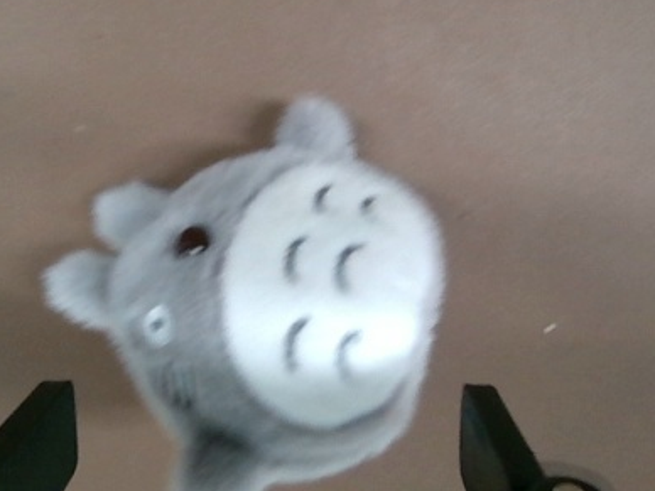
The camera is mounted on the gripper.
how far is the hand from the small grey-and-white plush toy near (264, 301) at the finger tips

~0.03 meters

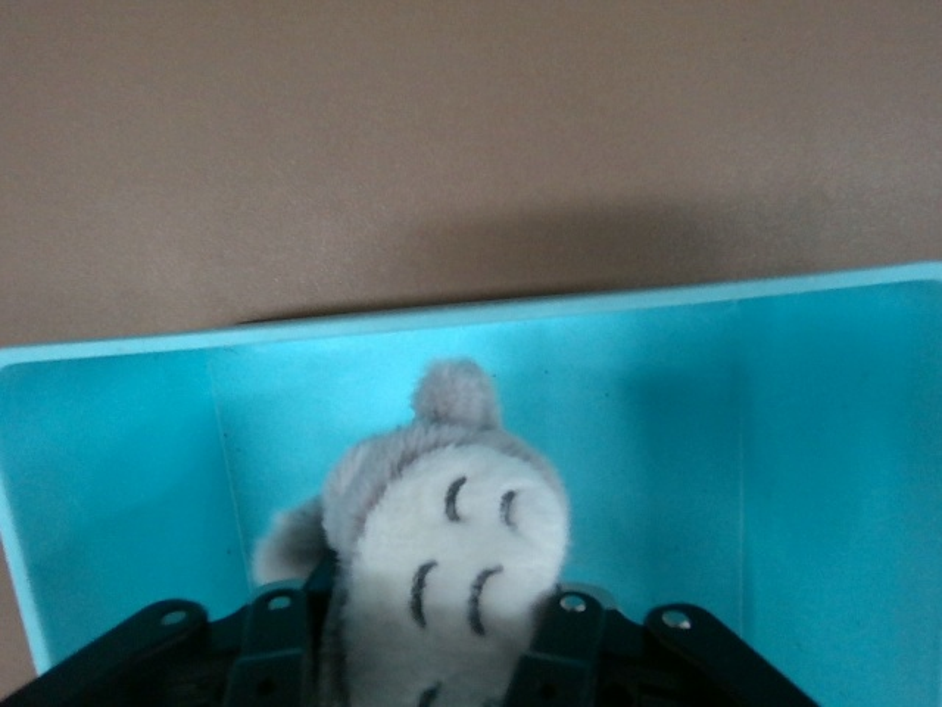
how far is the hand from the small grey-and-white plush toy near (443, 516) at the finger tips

~0.06 meters

